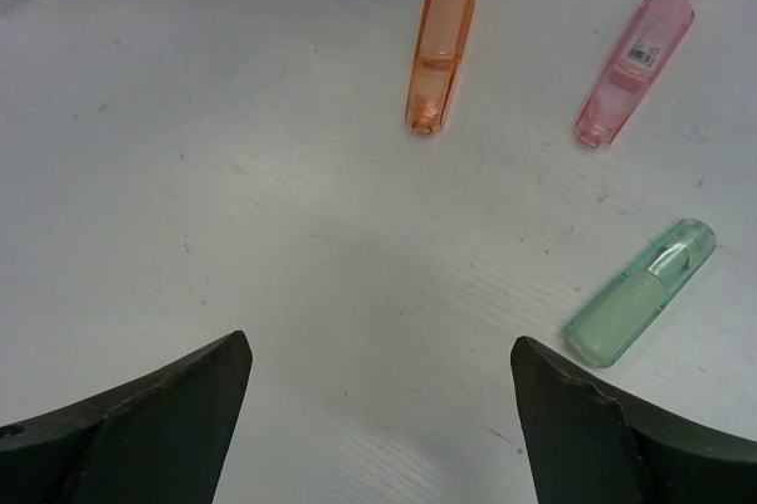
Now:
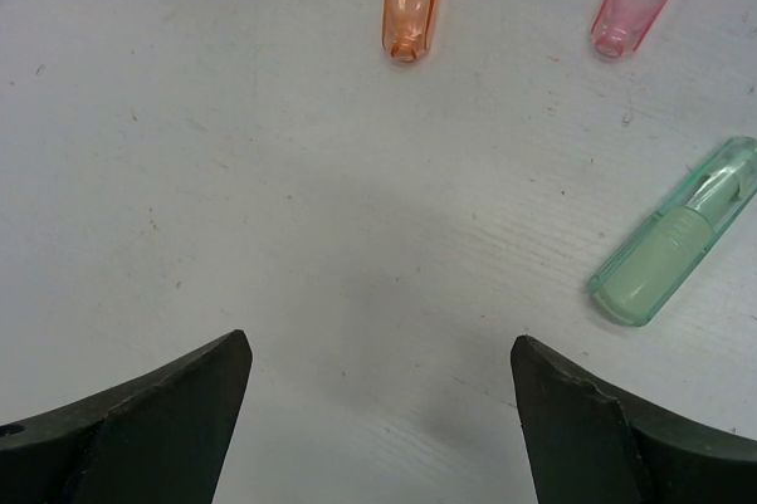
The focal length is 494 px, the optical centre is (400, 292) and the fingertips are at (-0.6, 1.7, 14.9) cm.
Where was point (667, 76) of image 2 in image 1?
[634, 166]
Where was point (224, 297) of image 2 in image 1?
[243, 317]
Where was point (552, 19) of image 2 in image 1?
[545, 113]
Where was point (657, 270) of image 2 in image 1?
[621, 321]
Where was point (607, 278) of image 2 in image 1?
[581, 325]
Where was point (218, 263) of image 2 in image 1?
[241, 286]
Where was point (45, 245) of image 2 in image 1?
[83, 258]
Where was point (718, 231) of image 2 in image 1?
[671, 293]
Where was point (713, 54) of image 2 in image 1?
[671, 153]
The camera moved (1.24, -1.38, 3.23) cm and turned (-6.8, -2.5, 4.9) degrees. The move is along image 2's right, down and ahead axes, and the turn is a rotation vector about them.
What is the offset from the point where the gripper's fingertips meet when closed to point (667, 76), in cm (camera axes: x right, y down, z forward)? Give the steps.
In image 1: (634, 166)
Lens distortion: small
Without the rotation = (634, 166) rotated by (6.8, 2.5, -4.9) degrees = (656, 76)
Parallax in x = 656 - 667 = -11 px
Pixels from centre = 656 - 400 = 256 px
Depth = (focal length * move right - pixels from centre * move ahead) / parallax = (494 * 1.24 - 256 * 3.23) / (-11) = (612.56 - 826.88) / (-11) = -214.32 / (-11) = 19.5 cm
Right of the camera: about 10.7 cm
Down from the camera: about -8.7 cm
Offset = (right, down, depth) - fingertips = (10.7, -8.7, 19.5) - (-0.6, 1.7, 14.9) = (11.3, -10.4, 4.6) cm
Between the fingers? no
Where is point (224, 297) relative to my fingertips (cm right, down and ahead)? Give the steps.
In image 1: (243, 317)
Lens distortion: small
Without the rotation = (243, 317) rotated by (6.8, 2.5, -4.9) degrees = (267, 271)
Parallax in x = 267 - 224 = 43 px
Pixels from centre = 267 - 400 = -133 px
Depth = (focal length * move right - pixels from centre * move ahead) / parallax = (494 * 1.24 - (-133) * 3.23) / 43 = (612.56 - (-429.59)) / 43 = 1042.15 / 43 = 24.2 cm
Right of the camera = (x - centre x) * depth / focal length = (224 - 400) * 24.2 / 494 = -8.6 cm
Down from the camera = (y - centre y) * depth / focal length = (297 - 292) * 24.2 / 494 = 0.2 cm
Offset = (right, down, depth) - fingertips = (-8.6, 0.2, 24.2) - (-0.6, 1.7, 14.9) = (-8.0, -1.5, 9.3) cm
Between the fingers? no
